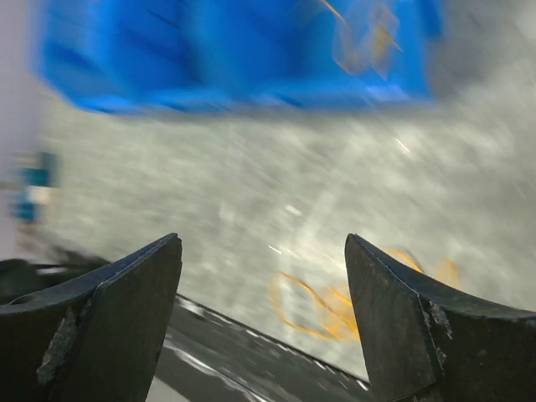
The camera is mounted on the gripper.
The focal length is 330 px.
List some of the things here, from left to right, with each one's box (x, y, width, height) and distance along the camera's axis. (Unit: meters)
1. blue plastic bin: [39, 0, 149, 112]; 0.325 m
2. orange cord: [270, 249, 189, 93]; 0.300 m

